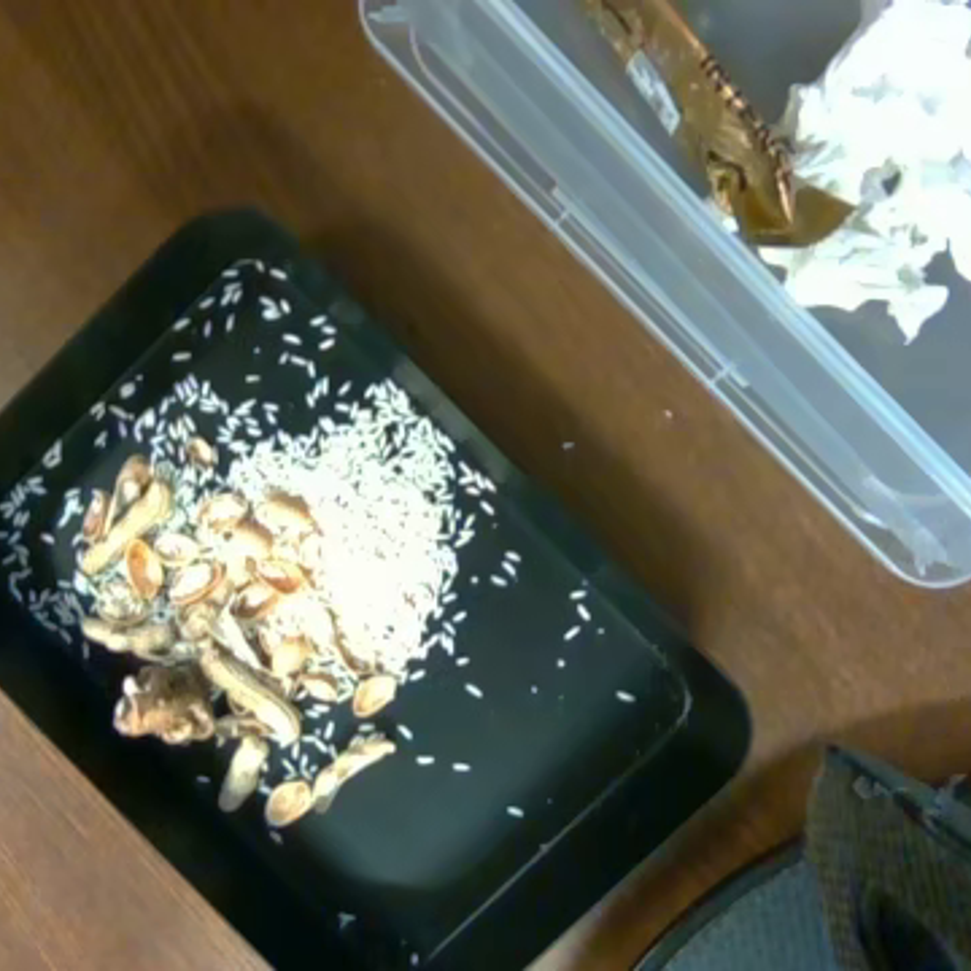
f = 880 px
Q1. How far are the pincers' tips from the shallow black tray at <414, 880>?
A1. About 277 millimeters.

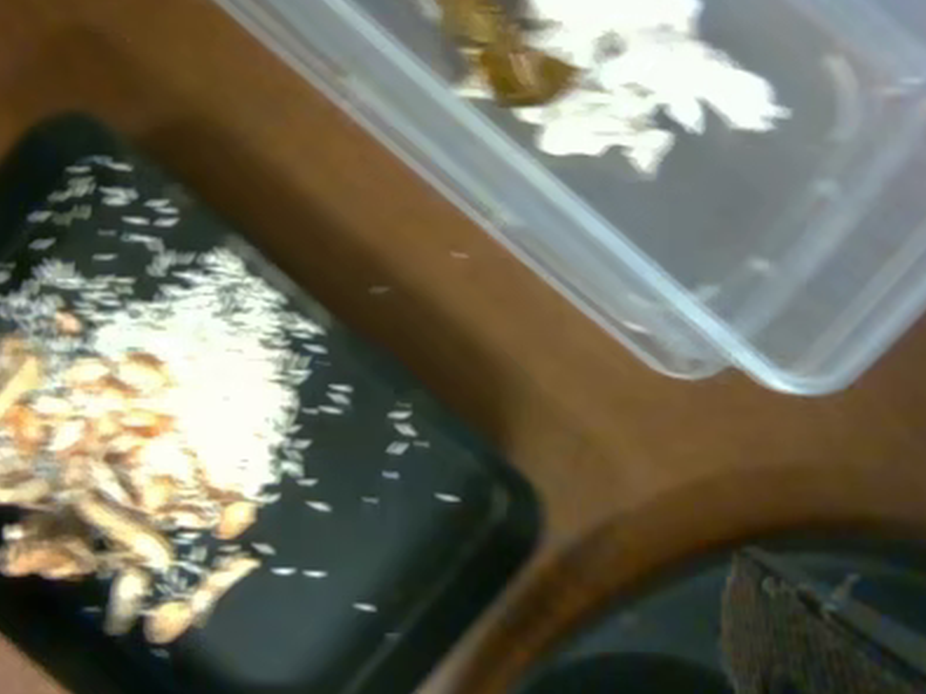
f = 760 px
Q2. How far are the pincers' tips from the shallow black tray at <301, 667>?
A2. About 277 millimeters.

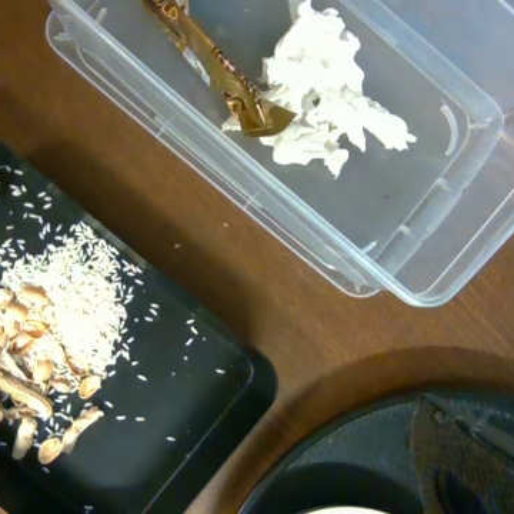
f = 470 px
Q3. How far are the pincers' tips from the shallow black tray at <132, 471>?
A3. About 280 millimeters.

